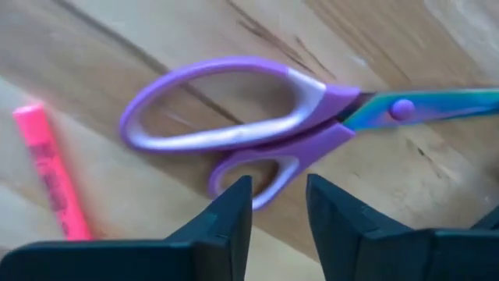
If the camera wanted to lean toward the blue-green blades, which way would it lean, left or right? right
If this photo were flipped horizontally, would the blue-green blades appear on the left or right side of the gripper? left
